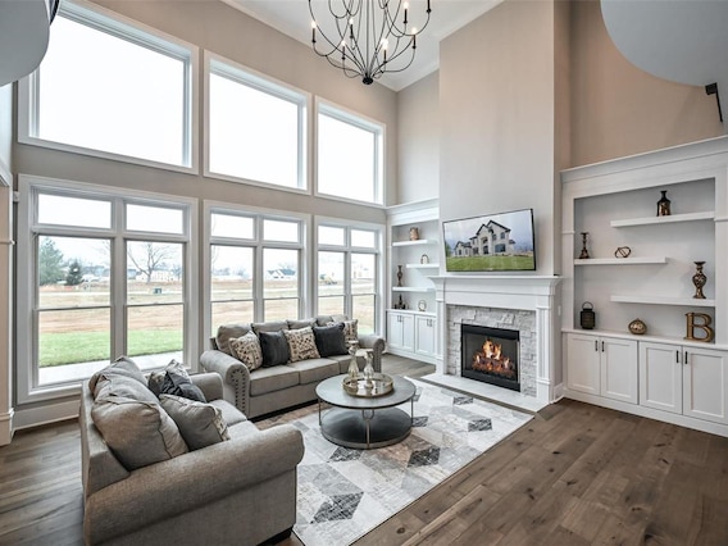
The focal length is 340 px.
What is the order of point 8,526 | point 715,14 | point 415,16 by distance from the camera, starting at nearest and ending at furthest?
point 715,14 → point 8,526 → point 415,16

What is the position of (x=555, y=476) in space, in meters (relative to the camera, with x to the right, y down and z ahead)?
(1.53, 1.62, 2.72)

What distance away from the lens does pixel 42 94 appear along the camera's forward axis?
12.7 feet

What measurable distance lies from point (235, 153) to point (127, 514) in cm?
486

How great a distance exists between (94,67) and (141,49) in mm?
660

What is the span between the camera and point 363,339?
4.96m

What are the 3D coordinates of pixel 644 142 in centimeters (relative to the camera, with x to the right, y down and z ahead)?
(337, -156, 409)

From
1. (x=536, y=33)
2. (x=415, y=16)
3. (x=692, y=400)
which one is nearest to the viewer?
(x=692, y=400)

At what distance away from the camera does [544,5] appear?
4.37 meters

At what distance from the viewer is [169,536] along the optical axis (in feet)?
5.61

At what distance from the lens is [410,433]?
3.44 metres

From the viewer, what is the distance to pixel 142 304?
174 inches

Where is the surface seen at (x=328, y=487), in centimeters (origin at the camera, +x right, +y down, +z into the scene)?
(-26, 163, 261)

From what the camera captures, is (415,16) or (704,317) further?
(415,16)

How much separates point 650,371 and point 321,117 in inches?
244

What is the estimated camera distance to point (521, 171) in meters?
4.61

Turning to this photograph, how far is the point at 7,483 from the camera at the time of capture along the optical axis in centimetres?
270

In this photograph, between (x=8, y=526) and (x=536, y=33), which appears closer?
(x=8, y=526)

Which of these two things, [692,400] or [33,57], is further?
[692,400]

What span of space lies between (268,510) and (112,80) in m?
5.16

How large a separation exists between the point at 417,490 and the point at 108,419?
2.05m

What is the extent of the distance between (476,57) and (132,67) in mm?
4742

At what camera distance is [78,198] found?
13.4 feet
